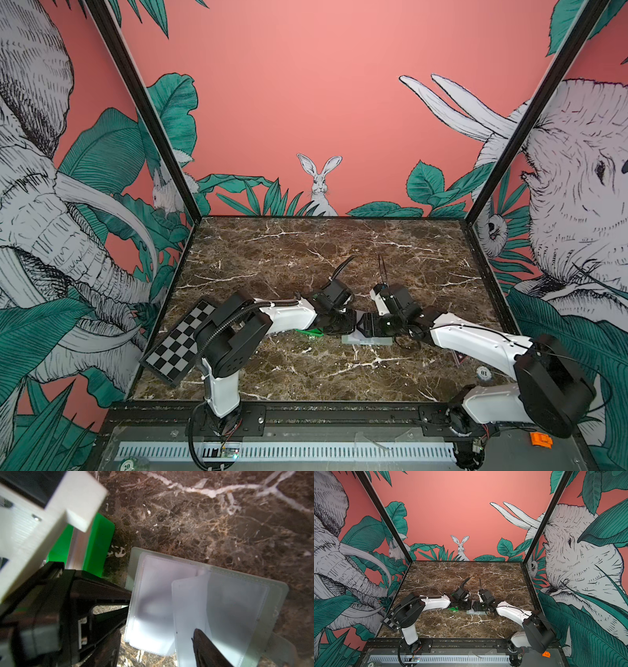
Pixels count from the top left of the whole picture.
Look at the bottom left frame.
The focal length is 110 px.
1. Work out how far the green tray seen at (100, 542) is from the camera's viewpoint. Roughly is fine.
Roughly 6 in.
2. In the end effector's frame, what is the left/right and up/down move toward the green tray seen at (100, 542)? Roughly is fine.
Left 3 in and up 2 in.
